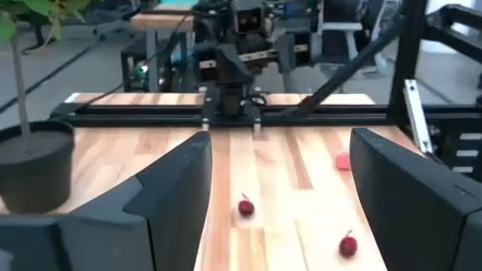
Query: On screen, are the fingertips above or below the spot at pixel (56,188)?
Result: above
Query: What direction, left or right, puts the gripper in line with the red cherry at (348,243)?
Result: right
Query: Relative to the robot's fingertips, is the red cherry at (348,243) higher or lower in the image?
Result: lower
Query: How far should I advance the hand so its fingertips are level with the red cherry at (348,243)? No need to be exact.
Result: roughly 0.25 m
